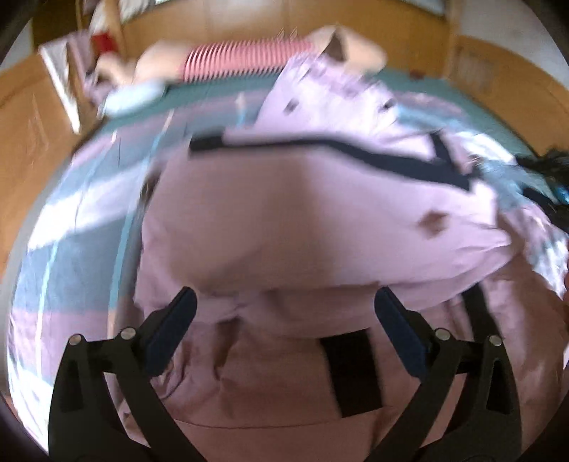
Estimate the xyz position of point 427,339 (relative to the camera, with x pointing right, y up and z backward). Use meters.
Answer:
(0.053, -0.042, -0.061)

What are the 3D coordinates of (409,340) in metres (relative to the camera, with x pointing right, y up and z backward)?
(0.049, -0.045, -0.068)

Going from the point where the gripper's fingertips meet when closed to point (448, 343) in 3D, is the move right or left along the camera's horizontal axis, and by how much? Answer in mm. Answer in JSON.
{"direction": "right", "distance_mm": 60}

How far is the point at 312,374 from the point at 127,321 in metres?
0.186

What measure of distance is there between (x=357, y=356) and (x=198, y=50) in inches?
40.28

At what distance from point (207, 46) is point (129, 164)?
2.175 ft

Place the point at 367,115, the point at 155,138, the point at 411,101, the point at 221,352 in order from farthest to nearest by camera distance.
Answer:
the point at 411,101, the point at 155,138, the point at 367,115, the point at 221,352

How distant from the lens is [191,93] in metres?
0.643

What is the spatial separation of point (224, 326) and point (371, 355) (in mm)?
117

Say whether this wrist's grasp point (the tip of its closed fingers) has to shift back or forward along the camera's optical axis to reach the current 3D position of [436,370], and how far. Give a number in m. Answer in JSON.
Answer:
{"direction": "back", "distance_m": 0.086}

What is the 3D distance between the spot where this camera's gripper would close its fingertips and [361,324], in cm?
8.0

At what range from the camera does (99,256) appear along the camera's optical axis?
232 millimetres

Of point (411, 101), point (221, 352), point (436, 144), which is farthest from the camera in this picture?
point (411, 101)

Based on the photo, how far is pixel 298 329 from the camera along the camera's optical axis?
0.507 ft

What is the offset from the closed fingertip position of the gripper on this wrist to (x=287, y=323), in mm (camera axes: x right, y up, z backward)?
(3, -39, -26)

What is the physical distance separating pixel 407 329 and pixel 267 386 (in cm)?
10.2

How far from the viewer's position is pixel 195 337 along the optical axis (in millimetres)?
140

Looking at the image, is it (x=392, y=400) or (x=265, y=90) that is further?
(x=265, y=90)

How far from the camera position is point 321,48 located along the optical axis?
628 mm

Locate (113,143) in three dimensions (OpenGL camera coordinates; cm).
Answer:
(-49.9, 24.5, -45.5)

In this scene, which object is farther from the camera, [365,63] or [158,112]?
[365,63]

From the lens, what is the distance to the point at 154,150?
39.0 centimetres

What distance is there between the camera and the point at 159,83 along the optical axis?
0.615 meters

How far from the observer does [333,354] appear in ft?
0.462

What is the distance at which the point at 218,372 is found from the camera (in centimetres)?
12.4

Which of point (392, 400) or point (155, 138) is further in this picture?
point (155, 138)

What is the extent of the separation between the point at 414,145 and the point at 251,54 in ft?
2.424
